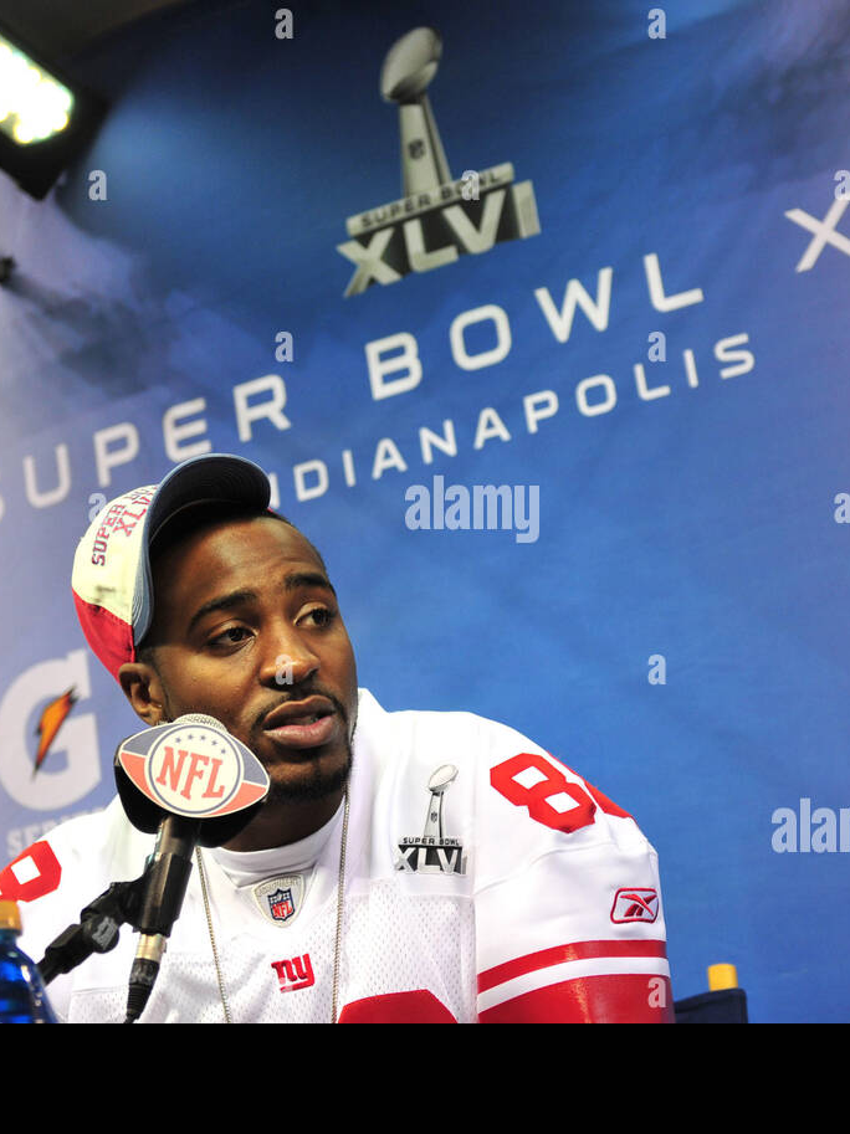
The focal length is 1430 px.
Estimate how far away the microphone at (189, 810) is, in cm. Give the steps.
Edge pixels: (129, 737), (141, 1018)
True size parallel to the image plane ≈ 22.2 cm
Apparent size = sqrt((141 - 129)^2 + (1018 - 737)^2) = 281 px
Depth = focal length * true size / apparent size = 1430 * 22.2 / 281 = 113.0 cm
